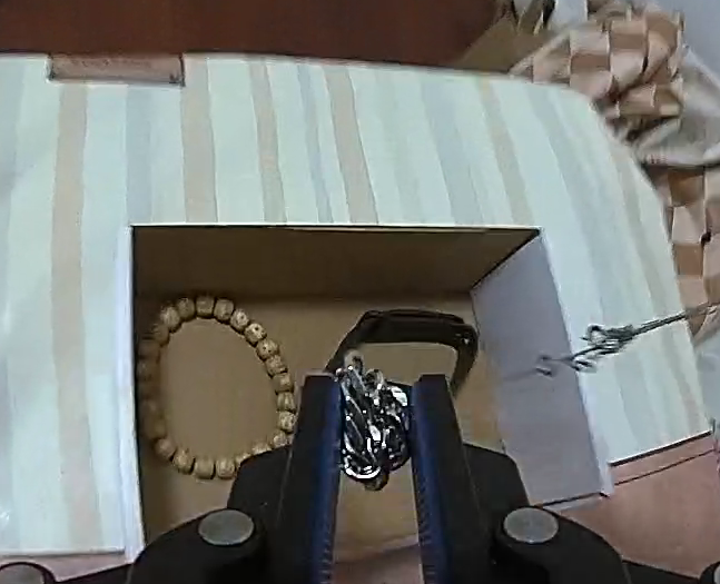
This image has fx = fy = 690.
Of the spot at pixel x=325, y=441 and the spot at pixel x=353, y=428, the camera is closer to the spot at pixel x=325, y=441.
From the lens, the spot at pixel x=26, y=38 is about 799 mm away.
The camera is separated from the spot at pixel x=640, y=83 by 705 mm.
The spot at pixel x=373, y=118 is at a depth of 364 mm.
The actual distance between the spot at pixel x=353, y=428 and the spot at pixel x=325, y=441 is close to 24 mm.
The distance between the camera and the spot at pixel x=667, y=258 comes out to 400 mm.
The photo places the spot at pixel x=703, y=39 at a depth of 866 mm.
